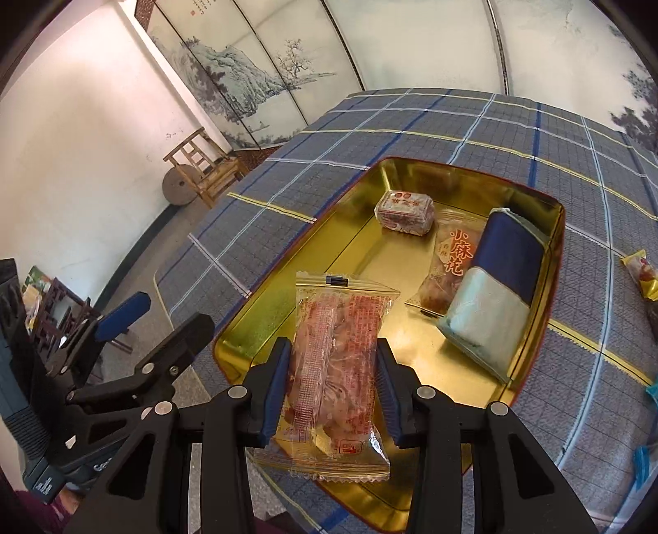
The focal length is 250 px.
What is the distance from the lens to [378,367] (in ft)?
0.34

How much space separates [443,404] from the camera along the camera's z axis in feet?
0.22

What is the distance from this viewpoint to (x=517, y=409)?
0.11 m

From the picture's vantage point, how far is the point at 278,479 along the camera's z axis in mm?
134

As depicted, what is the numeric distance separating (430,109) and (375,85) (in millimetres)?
465

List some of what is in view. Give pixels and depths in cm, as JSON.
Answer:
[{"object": "gold tin tray", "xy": [362, 255], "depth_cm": 23.1}, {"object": "small wrapped cake", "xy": [405, 212], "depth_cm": 21.0}]

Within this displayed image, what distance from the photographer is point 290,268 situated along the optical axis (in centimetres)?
20.3

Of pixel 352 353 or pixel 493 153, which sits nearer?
pixel 352 353

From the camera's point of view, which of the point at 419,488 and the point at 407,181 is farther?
the point at 407,181

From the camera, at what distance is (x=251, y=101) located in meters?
1.17

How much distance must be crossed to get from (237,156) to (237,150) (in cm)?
9.0

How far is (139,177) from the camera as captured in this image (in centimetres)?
205.3

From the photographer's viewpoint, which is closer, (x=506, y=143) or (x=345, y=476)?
(x=345, y=476)

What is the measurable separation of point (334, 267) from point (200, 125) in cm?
312.6

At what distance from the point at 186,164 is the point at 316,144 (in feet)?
6.09

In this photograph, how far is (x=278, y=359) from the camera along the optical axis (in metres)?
0.10

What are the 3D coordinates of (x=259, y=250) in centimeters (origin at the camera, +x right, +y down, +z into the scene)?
(-8.7, -3.5, 30.4)

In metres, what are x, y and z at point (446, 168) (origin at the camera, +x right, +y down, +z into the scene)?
(0.103, -0.098, 0.191)
